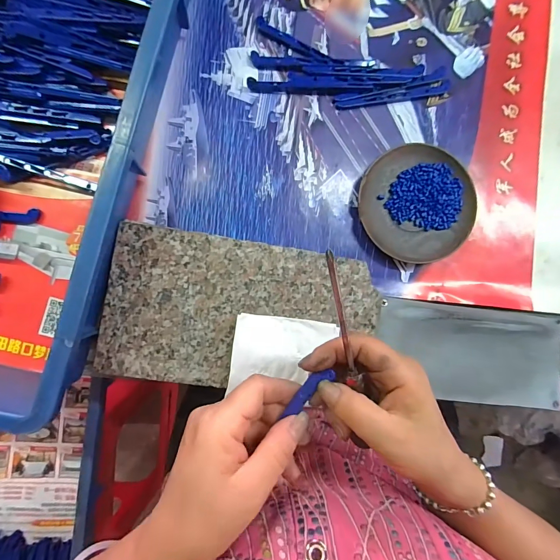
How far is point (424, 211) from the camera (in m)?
0.33
